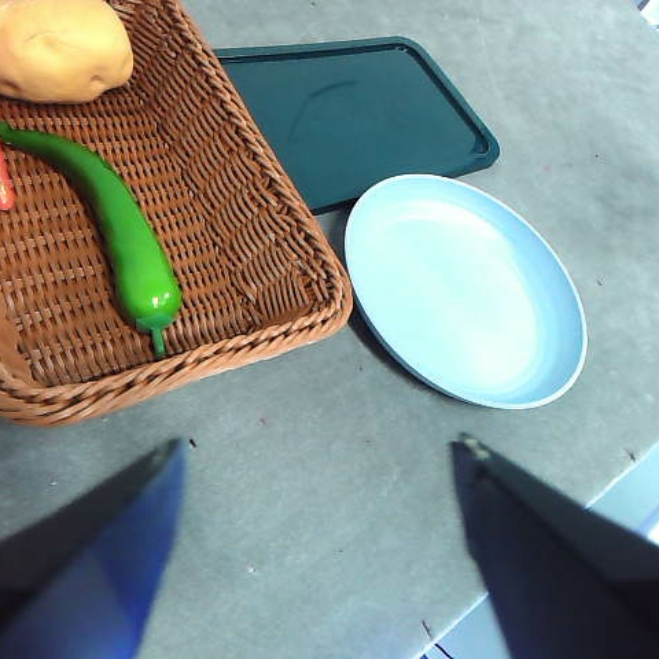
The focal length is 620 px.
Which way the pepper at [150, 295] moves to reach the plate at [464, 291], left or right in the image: right.
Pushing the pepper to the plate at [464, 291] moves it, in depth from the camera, farther
